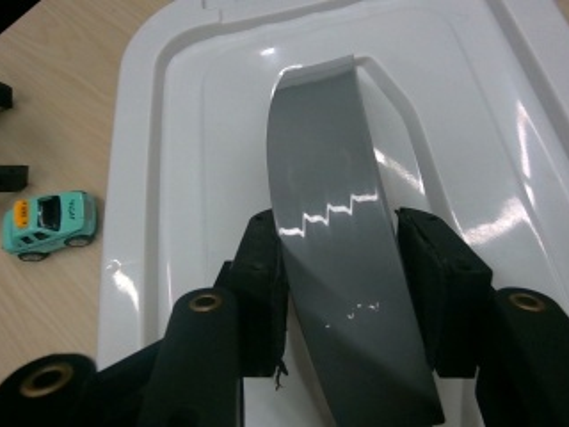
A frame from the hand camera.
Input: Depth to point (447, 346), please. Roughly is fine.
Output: 8 cm.
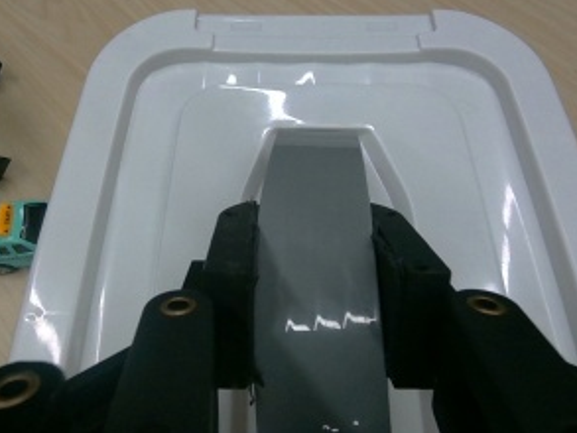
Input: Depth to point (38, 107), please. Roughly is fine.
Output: 31 cm.
